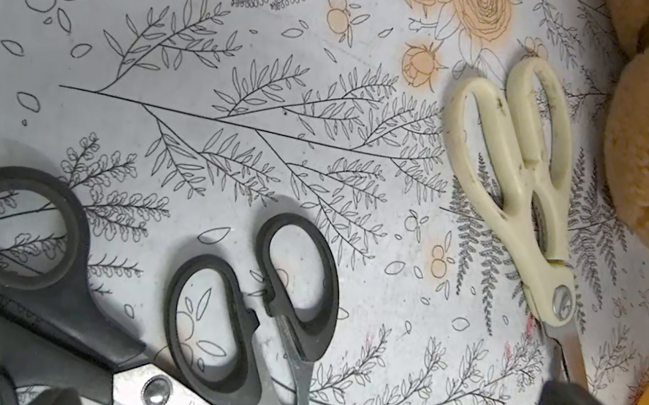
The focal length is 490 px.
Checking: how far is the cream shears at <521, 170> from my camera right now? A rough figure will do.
The cream shears at <521, 170> sits about 9 in away.

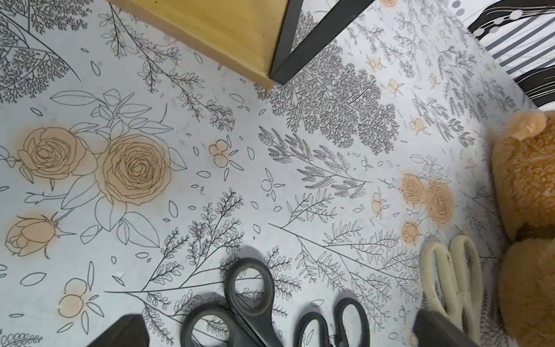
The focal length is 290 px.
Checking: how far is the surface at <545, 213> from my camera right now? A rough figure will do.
The surface at <545, 213> sits about 11 in away.

